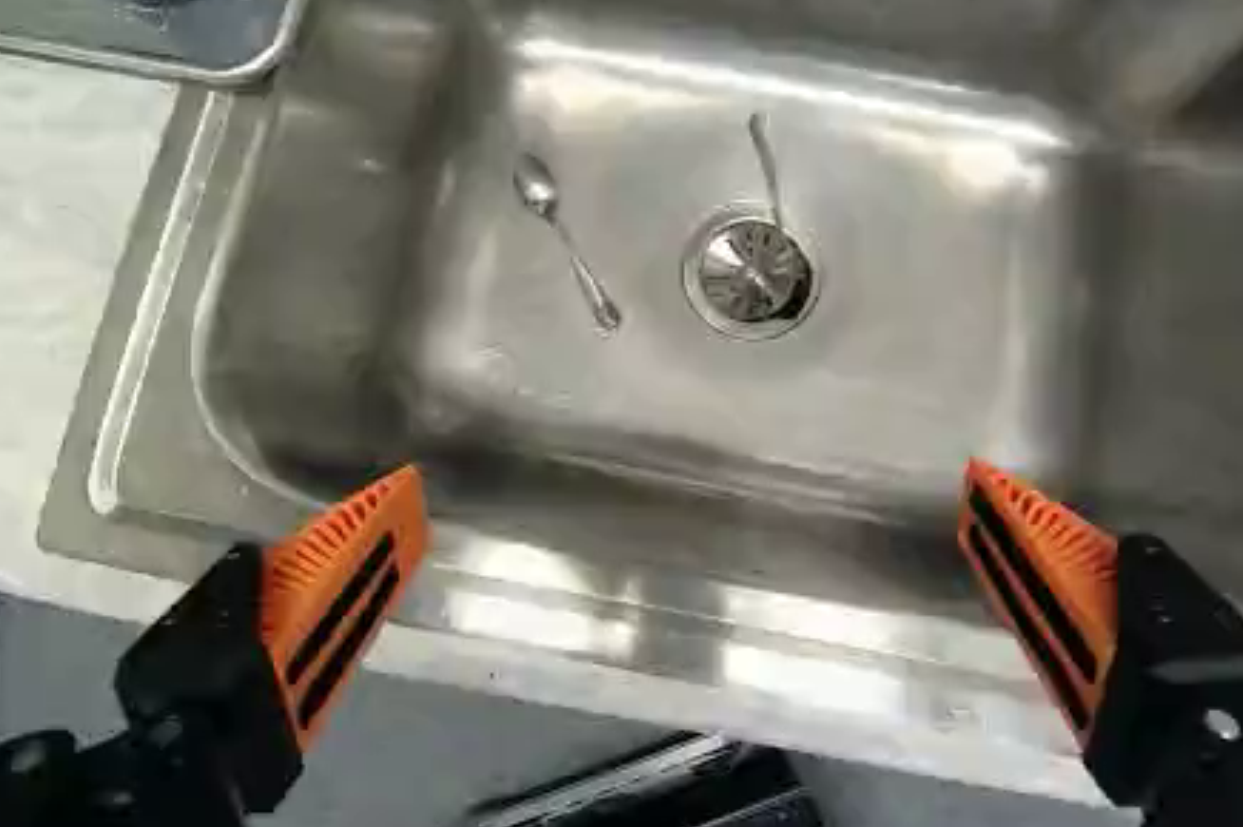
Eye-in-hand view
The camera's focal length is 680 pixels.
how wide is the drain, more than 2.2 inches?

yes

